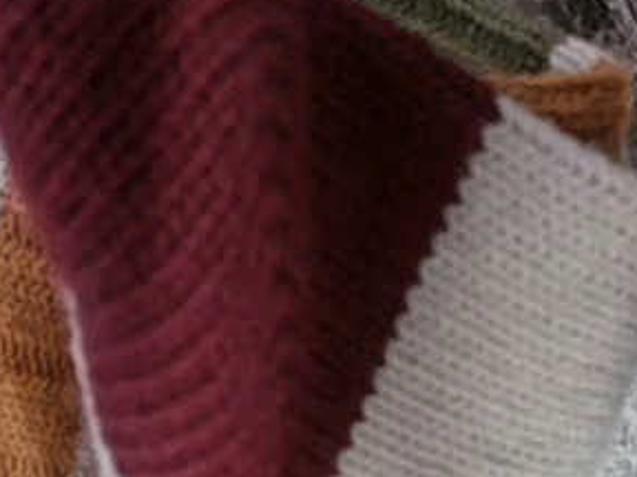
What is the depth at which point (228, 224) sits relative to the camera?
0.039m

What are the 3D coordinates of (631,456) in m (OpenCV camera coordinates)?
(0.047, 0.034, 0.105)

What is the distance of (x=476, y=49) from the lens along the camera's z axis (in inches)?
2.51

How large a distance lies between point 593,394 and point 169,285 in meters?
0.033

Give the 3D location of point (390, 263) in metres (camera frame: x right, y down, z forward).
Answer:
(0.005, 0.002, 0.051)

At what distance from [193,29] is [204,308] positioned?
14 millimetres

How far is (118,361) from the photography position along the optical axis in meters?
0.042

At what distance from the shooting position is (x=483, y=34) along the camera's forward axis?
64mm

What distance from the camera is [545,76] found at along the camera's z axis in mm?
57

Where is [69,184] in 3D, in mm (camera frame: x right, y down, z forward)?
(-12, -3, 36)

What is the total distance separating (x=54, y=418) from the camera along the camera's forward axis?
0.073 meters

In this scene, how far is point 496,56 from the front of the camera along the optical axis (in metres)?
0.063

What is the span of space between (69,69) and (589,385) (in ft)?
0.136

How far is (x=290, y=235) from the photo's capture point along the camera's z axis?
0.042m

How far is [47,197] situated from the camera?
3.7cm

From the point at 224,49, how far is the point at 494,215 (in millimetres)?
23

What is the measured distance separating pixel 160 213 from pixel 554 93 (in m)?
0.034
